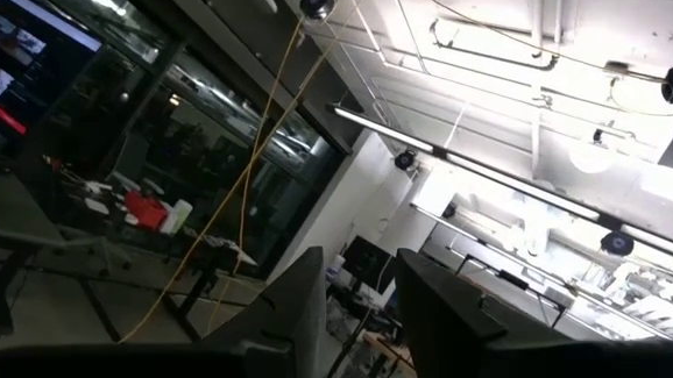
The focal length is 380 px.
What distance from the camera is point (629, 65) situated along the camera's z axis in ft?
7.57

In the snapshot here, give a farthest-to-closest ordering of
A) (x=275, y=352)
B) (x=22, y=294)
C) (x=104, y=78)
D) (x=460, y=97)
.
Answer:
(x=460, y=97) → (x=104, y=78) → (x=22, y=294) → (x=275, y=352)

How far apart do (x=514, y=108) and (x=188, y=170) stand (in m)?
3.20

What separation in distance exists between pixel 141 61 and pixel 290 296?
12.804 ft

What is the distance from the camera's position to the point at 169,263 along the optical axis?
13.263 feet

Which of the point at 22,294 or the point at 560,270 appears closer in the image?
the point at 22,294

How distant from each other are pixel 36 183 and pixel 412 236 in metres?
4.21

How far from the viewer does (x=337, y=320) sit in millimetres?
4417

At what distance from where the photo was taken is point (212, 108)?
3890mm

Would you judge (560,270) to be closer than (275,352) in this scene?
No

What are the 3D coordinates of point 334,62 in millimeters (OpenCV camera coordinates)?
(-22, -1545, 4620)

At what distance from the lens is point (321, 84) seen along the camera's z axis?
4730 mm

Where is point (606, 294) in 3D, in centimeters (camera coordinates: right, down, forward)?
(320.7, 126.4, 447.2)

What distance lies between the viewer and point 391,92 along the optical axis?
4.48 meters

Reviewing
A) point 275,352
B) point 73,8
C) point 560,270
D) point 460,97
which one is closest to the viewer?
point 275,352

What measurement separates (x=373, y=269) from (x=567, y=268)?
114.10 inches

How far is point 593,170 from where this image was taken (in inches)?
130.58

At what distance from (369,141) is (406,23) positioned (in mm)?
2417

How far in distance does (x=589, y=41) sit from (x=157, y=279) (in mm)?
3926

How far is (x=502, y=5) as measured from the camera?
8.106ft

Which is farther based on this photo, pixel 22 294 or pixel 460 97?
pixel 460 97

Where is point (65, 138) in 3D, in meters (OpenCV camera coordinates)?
(-2.329, -0.430, 3.174)

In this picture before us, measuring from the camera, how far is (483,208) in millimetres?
5166
